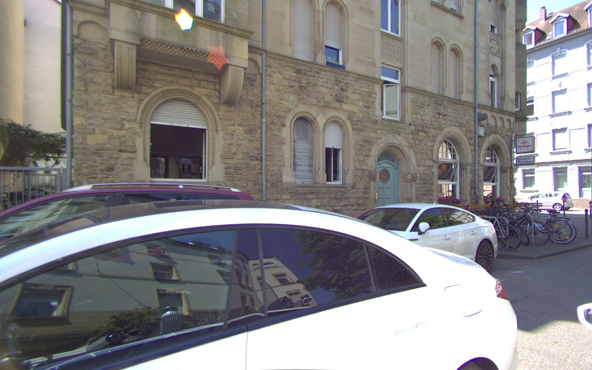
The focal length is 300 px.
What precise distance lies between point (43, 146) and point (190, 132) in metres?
5.26

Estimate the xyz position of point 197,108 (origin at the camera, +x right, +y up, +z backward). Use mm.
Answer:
(-2655, 2006, -8017)

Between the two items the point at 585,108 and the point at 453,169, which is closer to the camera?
the point at 453,169

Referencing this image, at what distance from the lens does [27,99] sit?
1810 centimetres

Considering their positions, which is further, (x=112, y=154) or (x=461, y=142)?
(x=461, y=142)

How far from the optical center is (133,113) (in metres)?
7.16

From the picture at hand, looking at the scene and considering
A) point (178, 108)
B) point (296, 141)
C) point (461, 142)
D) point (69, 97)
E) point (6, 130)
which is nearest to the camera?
point (69, 97)

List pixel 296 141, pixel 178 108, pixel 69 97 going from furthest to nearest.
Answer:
1. pixel 296 141
2. pixel 178 108
3. pixel 69 97

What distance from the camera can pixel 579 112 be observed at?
91.9ft

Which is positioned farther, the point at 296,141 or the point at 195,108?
the point at 296,141

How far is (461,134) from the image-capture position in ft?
45.0

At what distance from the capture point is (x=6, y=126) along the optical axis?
10393 mm

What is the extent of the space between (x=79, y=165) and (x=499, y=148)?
17.5 m

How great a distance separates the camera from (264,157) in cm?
882

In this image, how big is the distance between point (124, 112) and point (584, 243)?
13.3 meters

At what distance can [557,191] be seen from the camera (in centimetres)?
2599

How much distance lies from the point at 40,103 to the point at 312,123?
1843 cm

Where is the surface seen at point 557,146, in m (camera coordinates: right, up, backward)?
(25.23, 3.78, -29.49)

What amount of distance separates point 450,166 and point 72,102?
14.3 meters

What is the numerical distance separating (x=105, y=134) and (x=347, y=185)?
7.09m

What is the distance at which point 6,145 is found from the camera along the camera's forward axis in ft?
33.3

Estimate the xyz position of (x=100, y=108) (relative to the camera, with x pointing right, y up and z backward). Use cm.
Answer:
(-445, 169, -682)

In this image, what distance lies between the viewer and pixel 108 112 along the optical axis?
690cm
